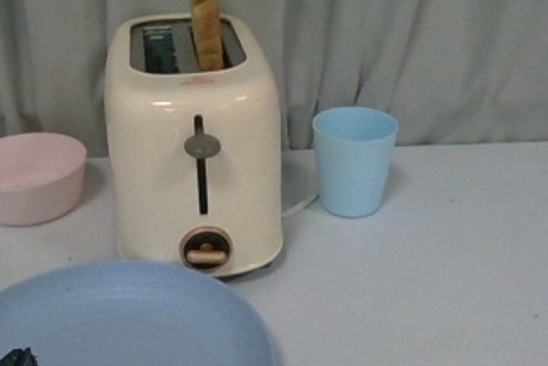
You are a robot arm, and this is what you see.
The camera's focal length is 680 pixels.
<question>To push the cream toaster out of the shot without it ever being centred, should the camera turn left or right? Return JSON.</question>
<answer>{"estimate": "right"}</answer>
<question>Which side, left or right, should the arm veer to deliberately nudge the cream toaster? Return JSON.</question>
<answer>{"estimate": "left"}</answer>
